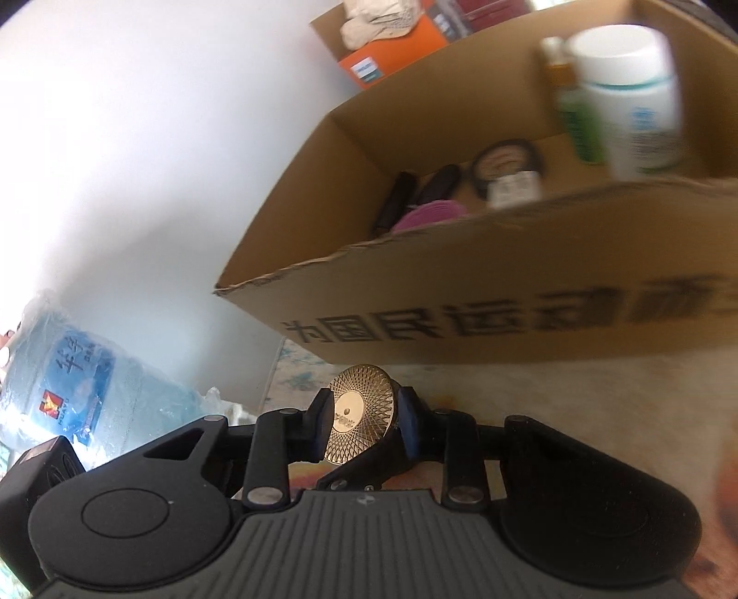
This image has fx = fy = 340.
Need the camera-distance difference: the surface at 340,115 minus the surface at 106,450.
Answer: -7.4 centimeters
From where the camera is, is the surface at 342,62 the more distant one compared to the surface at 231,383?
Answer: yes
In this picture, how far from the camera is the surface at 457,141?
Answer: 27.6 centimeters
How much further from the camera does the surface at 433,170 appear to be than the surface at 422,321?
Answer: 15.8 centimeters
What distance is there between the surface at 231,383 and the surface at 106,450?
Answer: 44.6 centimeters
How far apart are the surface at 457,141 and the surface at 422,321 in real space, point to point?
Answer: 20.7 centimeters
